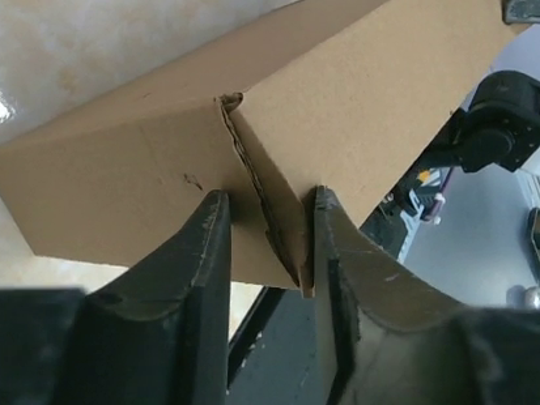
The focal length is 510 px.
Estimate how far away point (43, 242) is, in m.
0.25
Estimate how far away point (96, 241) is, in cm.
21.1
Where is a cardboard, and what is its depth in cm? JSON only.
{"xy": [331, 90], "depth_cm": 15.8}
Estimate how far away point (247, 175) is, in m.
0.14
